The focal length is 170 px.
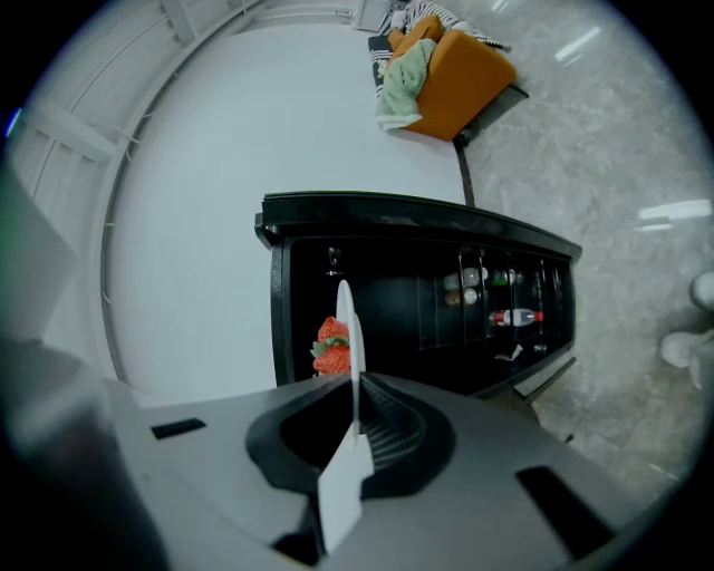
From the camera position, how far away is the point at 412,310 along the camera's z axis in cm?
57.8

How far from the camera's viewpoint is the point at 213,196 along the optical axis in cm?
68.3

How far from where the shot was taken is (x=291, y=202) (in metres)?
0.217

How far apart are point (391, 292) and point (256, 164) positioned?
0.965m

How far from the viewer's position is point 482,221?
0.868 feet

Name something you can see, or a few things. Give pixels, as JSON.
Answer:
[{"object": "strawberries", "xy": [331, 346]}, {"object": "plate", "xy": [356, 349]}]

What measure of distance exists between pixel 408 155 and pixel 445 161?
29.2cm

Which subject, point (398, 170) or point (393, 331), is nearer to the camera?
point (393, 331)

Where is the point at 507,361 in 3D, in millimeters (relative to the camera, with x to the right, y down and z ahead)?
(449, 231, 385)

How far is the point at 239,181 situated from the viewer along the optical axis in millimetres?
706

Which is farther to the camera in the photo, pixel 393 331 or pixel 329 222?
pixel 393 331

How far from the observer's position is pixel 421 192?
889mm

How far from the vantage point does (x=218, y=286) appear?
2.320 ft

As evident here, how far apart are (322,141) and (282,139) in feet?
0.761

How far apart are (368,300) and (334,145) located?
88.9 centimetres

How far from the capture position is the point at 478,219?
0.859ft

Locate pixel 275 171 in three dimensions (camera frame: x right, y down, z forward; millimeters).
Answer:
(-439, -605, 740)
